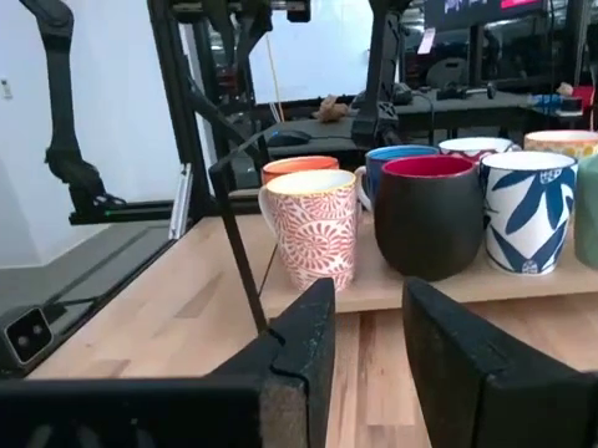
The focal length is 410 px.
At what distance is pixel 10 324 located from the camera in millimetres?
396

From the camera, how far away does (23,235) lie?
112.37 inches

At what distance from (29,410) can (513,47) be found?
3.508 m

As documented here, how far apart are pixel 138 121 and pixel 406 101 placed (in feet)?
8.799

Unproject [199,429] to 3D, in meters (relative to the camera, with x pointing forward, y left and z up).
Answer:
(0.037, 0.009, -0.018)

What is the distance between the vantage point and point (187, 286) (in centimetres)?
54.3

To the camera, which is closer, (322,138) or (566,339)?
(566,339)

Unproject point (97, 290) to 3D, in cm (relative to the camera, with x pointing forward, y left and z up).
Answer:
(56.6, 26.8, -9.0)

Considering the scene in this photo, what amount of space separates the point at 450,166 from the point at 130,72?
10.558ft

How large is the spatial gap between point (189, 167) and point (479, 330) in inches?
29.70

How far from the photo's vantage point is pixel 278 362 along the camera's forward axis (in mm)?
62

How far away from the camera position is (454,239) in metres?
0.346

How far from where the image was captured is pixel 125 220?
0.866m

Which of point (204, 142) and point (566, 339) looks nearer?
point (566, 339)

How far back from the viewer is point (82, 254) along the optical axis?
3.035m

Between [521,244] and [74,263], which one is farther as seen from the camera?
[74,263]

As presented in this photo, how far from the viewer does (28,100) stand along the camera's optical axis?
2.772 meters

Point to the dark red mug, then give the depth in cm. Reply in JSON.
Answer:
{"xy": [430, 215], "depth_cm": 34.0}
